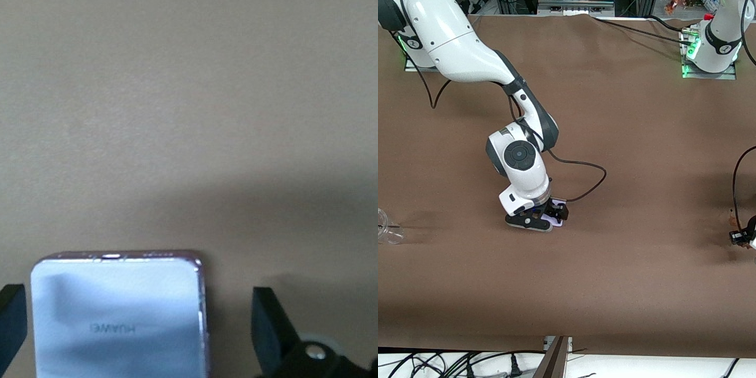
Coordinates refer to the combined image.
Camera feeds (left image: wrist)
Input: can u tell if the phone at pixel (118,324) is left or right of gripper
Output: left
